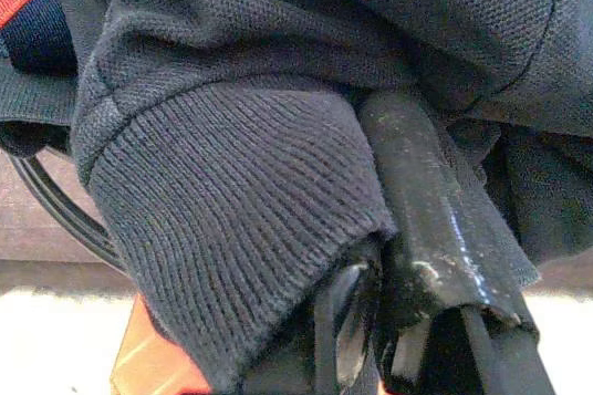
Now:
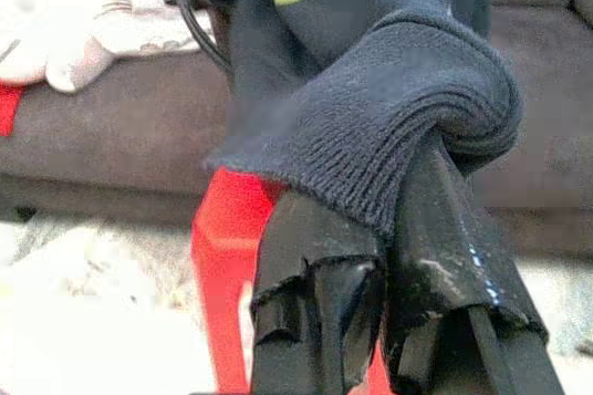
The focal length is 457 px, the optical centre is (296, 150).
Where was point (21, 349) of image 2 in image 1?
out of view
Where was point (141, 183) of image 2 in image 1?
[64, 257]
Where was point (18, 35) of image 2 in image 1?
out of view
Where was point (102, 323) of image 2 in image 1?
out of view
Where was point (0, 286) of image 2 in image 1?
out of view
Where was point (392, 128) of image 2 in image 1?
moved
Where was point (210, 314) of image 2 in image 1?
out of view
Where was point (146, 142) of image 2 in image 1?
hidden
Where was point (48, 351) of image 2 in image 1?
out of view
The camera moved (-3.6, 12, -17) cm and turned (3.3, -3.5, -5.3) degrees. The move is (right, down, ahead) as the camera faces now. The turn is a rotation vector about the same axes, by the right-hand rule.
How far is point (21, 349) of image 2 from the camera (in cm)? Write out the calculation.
In image 1: out of view, so can't triangulate
Estimated depth ~ 92.9 cm
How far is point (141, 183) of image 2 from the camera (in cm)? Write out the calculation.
In image 1: (64, 257)
Lens distortion: small
Without the rotation = (64, 257) rotated by (-3.3, 3.5, 5.3) degrees = (85, 261)
Shift in y = 261 - 183 = 78 px
Pixels from centre = 261 - 150 = 111 px
Depth = (focal length * move down - pixels from centre * move ahead) / shift = (457 * 12 - 111 * (-17)) / 78 = (5484 - (-1887)) / 78 = 7371 / 78 = 94.5 cm
